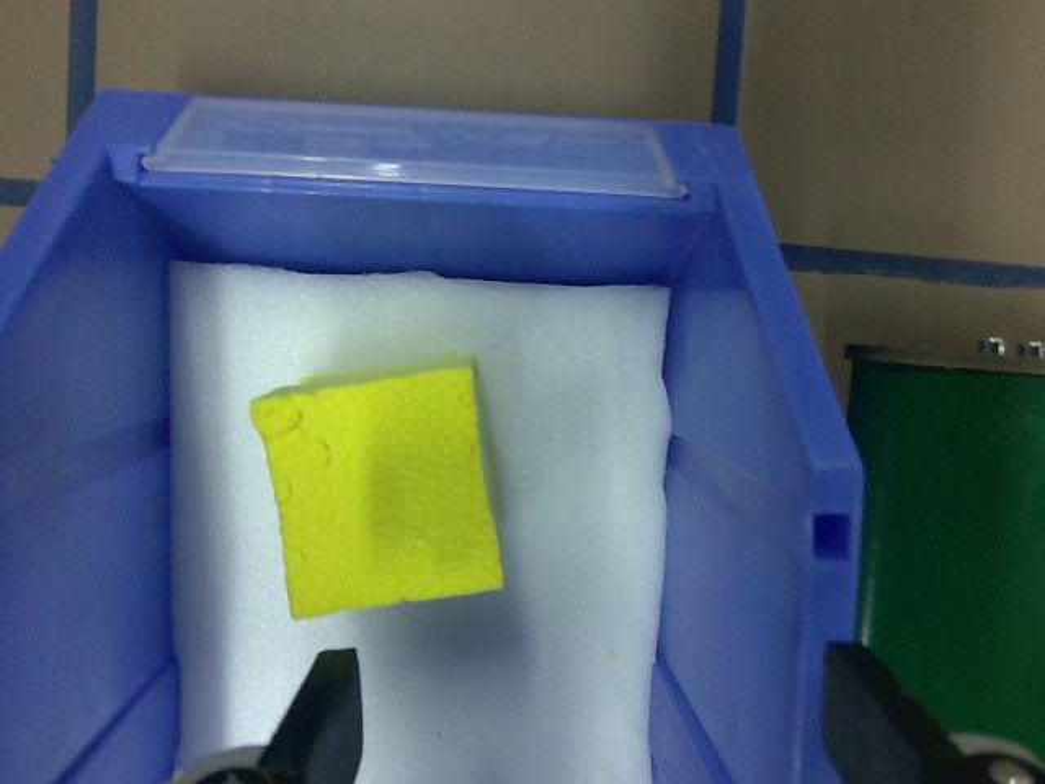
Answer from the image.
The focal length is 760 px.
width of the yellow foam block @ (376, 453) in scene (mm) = 55
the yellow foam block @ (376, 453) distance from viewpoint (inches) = 8
